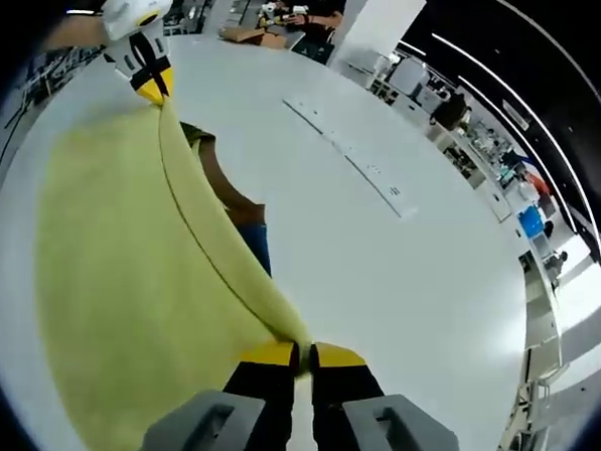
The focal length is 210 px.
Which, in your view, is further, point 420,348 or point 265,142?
point 265,142

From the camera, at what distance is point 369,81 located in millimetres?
2059

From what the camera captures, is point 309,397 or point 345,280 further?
point 345,280

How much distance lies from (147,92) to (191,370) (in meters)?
0.302

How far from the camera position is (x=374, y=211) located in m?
0.237

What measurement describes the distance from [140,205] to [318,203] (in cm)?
16.2

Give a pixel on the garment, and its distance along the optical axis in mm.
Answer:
(121, 284), 96 mm

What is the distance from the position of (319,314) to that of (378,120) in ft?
1.767

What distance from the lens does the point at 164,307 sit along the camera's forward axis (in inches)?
4.00

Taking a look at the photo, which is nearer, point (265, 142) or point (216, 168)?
point (216, 168)

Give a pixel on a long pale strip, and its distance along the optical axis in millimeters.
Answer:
(357,152), 315 millimeters

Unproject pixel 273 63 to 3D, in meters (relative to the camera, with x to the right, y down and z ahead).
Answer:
(-0.090, -0.547, 0.560)

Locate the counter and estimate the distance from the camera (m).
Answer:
(394, 284), 0.184 m

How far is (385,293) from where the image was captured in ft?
0.569

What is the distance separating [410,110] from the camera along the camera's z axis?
163.4 cm

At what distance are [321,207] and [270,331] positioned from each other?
0.421 ft

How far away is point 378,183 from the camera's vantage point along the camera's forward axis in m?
0.279

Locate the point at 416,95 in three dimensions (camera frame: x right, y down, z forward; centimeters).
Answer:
(116.4, -136.1, 163.9)

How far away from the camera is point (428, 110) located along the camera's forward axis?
156.1 cm

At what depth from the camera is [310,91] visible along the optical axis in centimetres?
45.0
